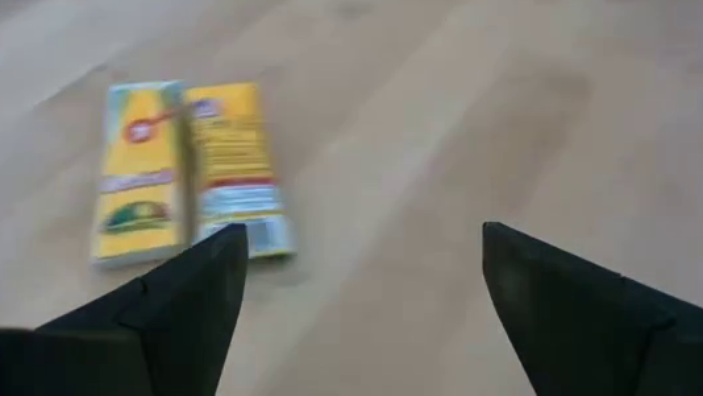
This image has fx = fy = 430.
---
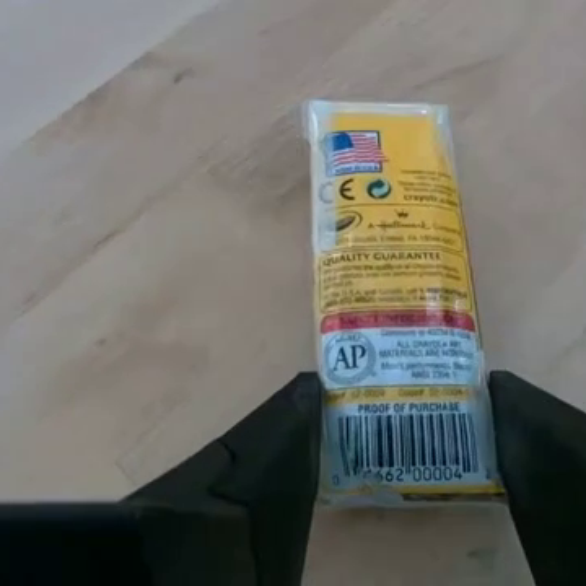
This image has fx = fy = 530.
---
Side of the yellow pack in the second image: right.
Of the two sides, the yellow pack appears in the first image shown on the left.
